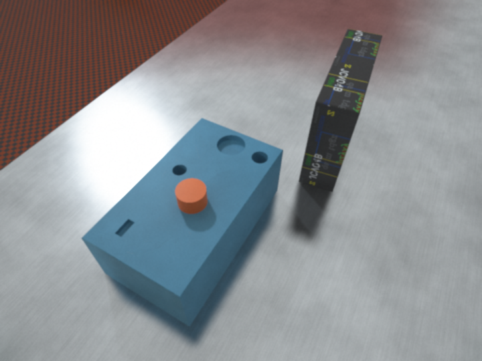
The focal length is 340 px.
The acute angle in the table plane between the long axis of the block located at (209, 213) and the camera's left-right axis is 60°.
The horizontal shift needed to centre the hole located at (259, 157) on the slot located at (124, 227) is 122 mm.
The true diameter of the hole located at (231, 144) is 25 mm.
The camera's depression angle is 50°.
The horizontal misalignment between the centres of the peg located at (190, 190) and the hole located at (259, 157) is 71 mm.
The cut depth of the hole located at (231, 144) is 6 mm.
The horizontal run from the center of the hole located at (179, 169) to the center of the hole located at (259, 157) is 68 mm.
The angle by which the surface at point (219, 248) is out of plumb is 1°.
